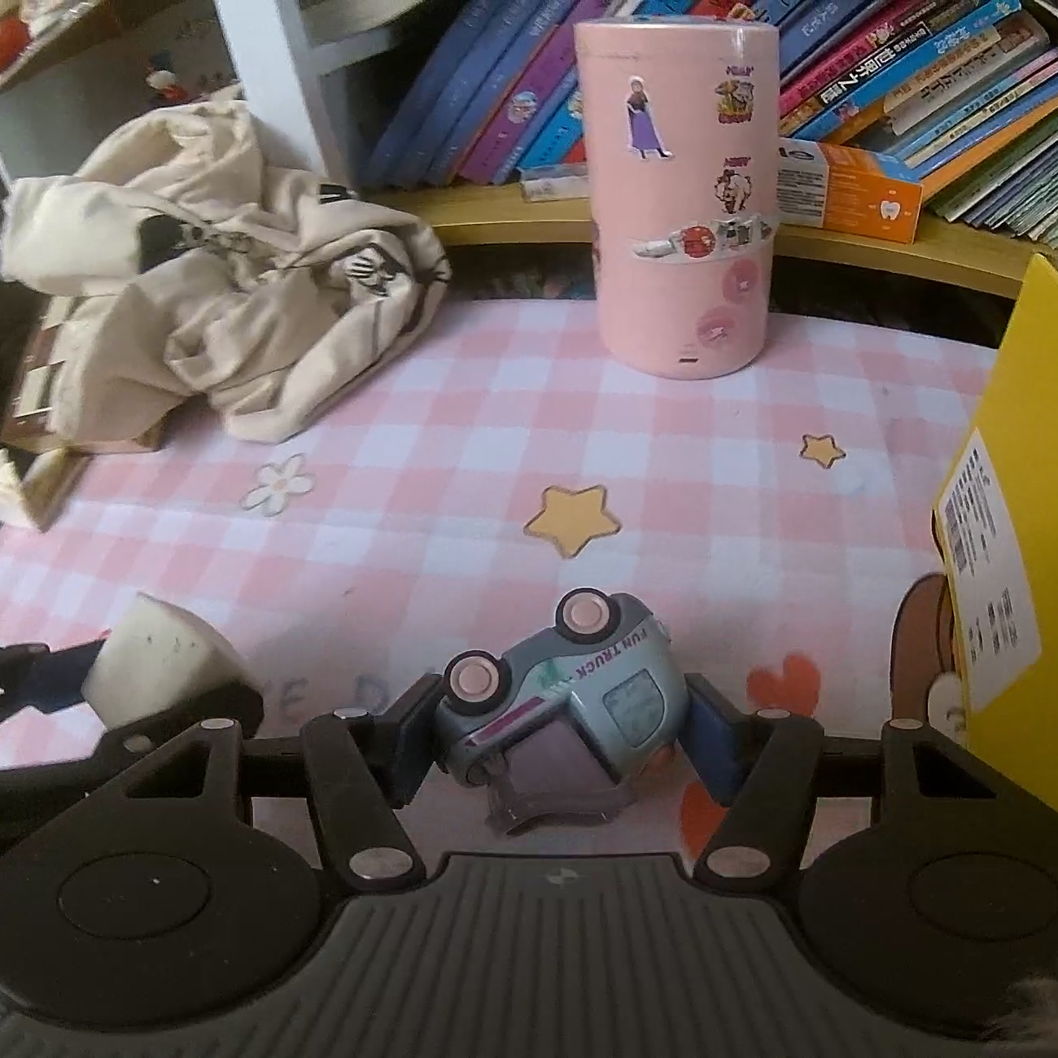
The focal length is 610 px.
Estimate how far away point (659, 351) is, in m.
0.267
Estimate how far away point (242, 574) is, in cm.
23.6
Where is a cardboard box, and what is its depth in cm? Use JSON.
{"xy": [838, 189], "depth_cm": 26.8}
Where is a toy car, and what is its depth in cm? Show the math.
Location: (603, 674)
Endpoints: (445, 686), (686, 687)
Apparent size = sqrt((686 - 445)**2 + (687 - 686)**2) = 241 px
Actual size ~ 4.9 cm
Distance from the camera = focal length * actual size / apparent size = 610 * 4.9 / 241 = 12.4 cm
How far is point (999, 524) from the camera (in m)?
0.157
